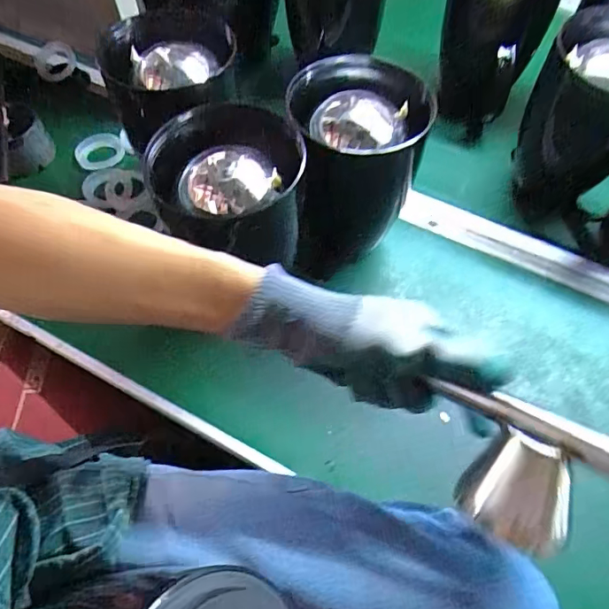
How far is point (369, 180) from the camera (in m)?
0.451
